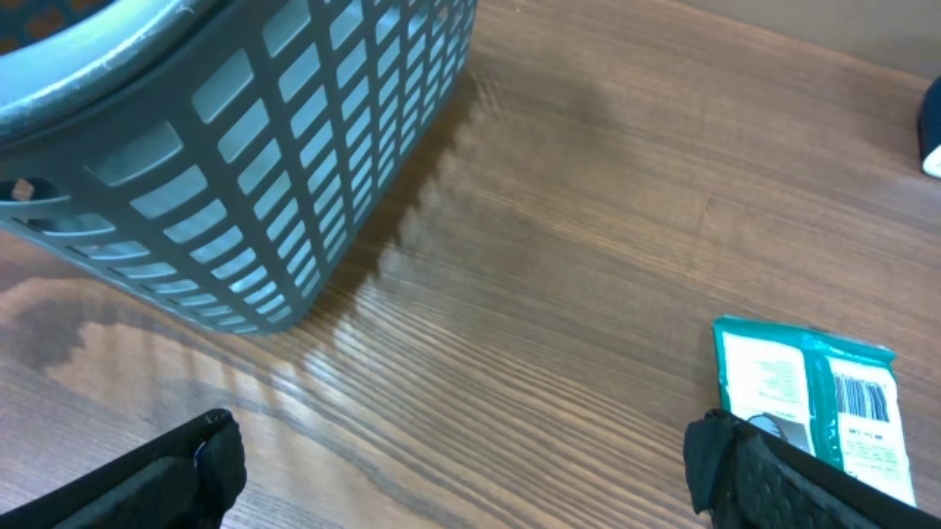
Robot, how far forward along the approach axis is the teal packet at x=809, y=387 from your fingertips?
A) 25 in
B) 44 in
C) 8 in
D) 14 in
C
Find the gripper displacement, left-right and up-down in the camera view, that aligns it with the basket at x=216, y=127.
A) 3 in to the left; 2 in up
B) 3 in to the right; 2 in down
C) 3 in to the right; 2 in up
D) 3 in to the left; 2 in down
A
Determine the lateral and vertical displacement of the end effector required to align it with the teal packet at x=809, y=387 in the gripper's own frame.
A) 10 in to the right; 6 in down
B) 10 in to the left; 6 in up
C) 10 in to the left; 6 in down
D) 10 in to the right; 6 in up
A
